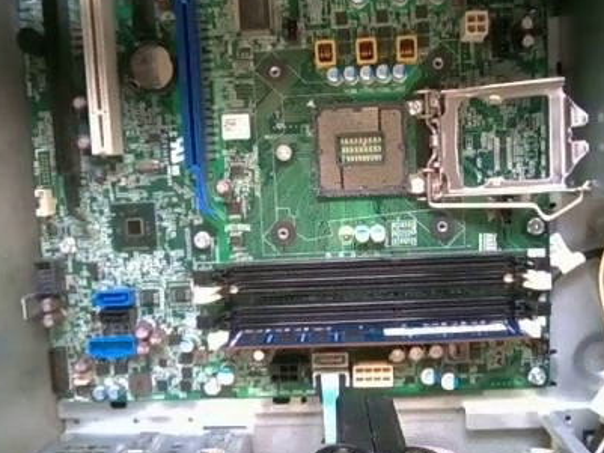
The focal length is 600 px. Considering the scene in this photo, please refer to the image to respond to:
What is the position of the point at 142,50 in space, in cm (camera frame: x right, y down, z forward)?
(-7.3, -8.1, 27.9)

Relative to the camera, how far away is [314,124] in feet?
0.914

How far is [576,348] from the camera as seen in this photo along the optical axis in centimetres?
28.7

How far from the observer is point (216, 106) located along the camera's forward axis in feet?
0.932

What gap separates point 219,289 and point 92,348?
0.074 meters

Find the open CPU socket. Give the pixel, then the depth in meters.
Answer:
(502, 148), 0.274 meters

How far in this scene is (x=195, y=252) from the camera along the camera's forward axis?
0.950 ft

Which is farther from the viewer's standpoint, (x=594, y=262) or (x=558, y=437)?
(x=594, y=262)

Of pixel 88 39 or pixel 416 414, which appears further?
pixel 416 414

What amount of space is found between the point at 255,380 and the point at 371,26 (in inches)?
6.96

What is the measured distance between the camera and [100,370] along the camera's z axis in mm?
295

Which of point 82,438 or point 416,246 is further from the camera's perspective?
point 82,438

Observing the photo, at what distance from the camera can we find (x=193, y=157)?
27.9 cm

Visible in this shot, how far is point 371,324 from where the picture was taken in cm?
27.4

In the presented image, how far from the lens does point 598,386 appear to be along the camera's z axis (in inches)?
11.35

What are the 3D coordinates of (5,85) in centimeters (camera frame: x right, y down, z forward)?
(-13.6, -6.5, 28.0)

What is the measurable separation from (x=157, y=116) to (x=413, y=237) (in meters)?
0.134

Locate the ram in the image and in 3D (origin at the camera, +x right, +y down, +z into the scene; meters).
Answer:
(374,330), at (0.033, 0.047, 0.268)

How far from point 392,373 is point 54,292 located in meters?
0.165
